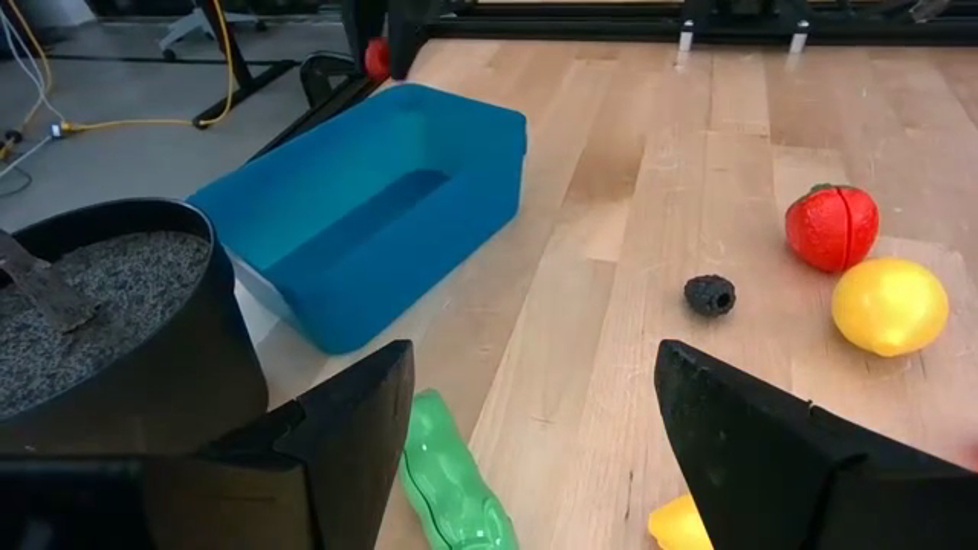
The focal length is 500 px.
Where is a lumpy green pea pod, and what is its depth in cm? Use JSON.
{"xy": [456, 504], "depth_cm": 18.2}
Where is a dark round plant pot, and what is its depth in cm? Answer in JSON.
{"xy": [181, 390], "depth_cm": 18.8}
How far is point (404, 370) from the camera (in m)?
0.095
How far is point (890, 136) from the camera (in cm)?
37.2
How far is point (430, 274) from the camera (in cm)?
29.7
